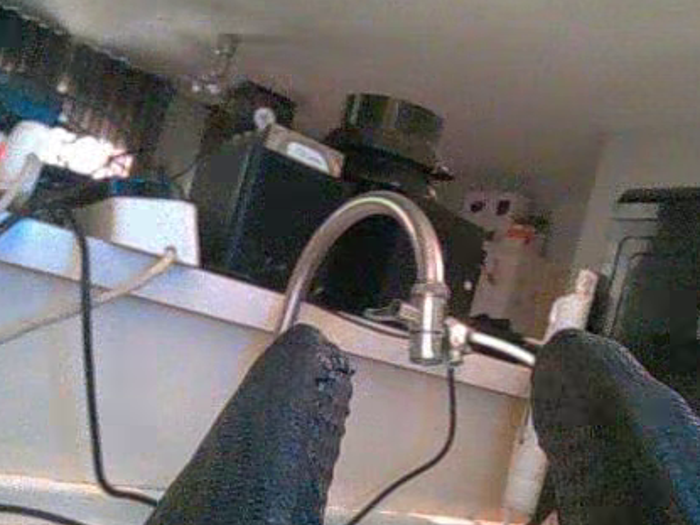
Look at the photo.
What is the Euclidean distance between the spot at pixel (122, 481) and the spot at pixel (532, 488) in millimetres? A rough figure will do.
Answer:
414mm.
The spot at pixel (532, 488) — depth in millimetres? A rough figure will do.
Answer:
705mm.
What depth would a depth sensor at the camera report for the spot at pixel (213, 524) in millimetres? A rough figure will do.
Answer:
62mm.
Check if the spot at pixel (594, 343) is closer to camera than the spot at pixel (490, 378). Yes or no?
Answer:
Yes.
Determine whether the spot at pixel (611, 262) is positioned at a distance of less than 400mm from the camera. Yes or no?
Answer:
No.
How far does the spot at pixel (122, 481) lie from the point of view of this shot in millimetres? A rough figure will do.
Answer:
587mm.
